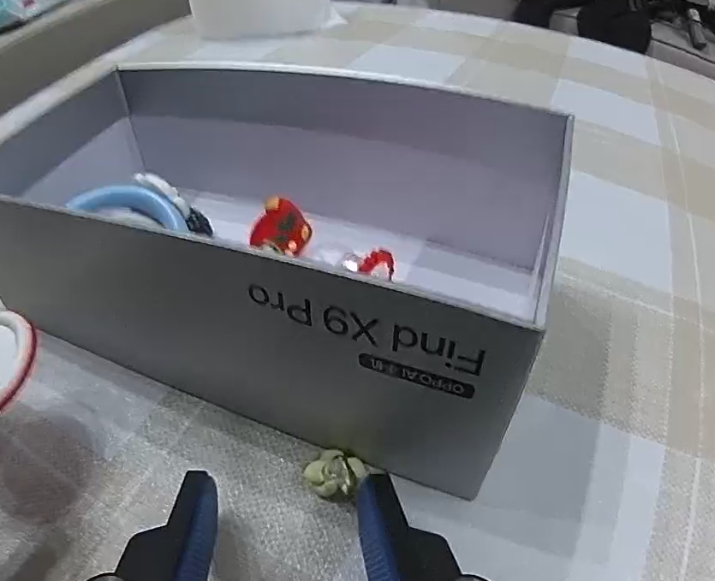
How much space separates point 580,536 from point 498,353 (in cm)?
6.8

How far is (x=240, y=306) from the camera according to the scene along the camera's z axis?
110mm

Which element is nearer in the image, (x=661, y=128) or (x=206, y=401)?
(x=206, y=401)

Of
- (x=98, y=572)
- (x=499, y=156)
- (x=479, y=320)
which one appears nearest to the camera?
(x=479, y=320)

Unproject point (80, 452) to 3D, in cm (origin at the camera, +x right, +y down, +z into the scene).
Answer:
(-8.1, 4.6, 13.4)

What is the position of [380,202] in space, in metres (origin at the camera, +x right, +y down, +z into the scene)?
(0.009, -0.033, 0.198)

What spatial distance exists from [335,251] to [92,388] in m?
0.100

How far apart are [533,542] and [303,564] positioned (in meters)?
0.058

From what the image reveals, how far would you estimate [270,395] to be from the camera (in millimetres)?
130

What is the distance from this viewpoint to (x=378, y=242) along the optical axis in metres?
0.201

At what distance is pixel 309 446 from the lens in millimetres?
138

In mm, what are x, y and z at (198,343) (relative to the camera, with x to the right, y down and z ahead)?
(-40, 13, 128)

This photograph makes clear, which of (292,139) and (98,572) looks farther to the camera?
(292,139)

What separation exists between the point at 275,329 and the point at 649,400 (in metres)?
0.121

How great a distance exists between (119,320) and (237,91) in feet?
0.330

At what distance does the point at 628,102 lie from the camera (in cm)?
33.1

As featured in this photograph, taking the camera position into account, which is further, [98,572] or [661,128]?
[661,128]

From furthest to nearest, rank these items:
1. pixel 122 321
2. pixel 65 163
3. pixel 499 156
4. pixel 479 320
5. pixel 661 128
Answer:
pixel 661 128, pixel 65 163, pixel 499 156, pixel 122 321, pixel 479 320

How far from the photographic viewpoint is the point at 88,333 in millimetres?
153

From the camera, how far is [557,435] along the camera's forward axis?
5.54 inches

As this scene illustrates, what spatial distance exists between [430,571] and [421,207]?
13.6cm

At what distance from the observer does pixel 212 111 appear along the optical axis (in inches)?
7.76

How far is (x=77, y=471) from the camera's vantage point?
0.129m
